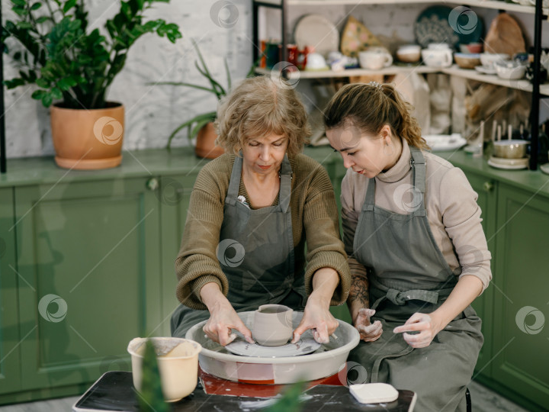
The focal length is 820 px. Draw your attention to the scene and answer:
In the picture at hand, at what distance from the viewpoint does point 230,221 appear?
2.29 metres

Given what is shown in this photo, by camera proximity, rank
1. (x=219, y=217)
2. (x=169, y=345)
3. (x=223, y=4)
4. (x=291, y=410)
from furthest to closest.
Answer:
(x=223, y=4) > (x=219, y=217) > (x=169, y=345) > (x=291, y=410)

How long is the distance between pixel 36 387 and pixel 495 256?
191cm

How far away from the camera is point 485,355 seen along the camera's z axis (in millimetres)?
3356

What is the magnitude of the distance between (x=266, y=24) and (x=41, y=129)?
1136 mm

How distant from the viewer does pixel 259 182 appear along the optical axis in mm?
2299

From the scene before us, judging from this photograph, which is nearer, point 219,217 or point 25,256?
point 219,217

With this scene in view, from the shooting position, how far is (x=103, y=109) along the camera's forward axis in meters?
3.28

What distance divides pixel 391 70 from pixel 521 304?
1294 mm

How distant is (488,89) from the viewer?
3741mm

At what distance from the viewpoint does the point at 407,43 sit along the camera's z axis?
406cm

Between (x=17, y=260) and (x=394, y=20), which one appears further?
(x=394, y=20)

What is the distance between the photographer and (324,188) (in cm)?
230

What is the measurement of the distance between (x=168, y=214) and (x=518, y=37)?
171cm

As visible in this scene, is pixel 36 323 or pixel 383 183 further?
pixel 36 323

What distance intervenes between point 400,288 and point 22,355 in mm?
1735

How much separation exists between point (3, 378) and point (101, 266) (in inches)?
23.0

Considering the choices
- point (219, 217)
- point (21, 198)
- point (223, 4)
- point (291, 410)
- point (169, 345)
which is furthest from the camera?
point (223, 4)

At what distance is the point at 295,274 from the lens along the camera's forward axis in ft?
7.75

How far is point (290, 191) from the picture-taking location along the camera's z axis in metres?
2.29

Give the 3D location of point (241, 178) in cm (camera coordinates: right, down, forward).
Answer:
(-9, -8, 229)

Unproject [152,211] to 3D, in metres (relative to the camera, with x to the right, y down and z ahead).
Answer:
(-0.50, 0.02, 3.35)

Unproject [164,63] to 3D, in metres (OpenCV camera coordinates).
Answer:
(-0.50, -0.64, 3.69)
